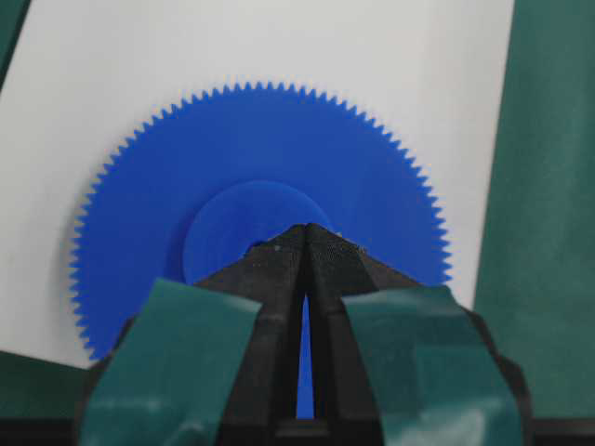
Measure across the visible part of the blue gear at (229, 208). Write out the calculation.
Actual size ≈ 13.7 cm
Endpoints: (75, 242), (416, 167)
Size in pixels = √((416 - 75)² + (242 - 167)²) = 349 px
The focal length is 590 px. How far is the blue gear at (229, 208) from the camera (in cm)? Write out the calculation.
Depth = focal length × actual size / size in pixels = 590 × 13.7 / 349 = 23.2 cm
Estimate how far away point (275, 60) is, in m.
0.26
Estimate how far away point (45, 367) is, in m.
0.24
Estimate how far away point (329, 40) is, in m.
0.27
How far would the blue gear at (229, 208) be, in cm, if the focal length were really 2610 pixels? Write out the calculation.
Depth = focal length × actual size / size in pixels = 2610 × 13.7 / 349 = 102.5 cm
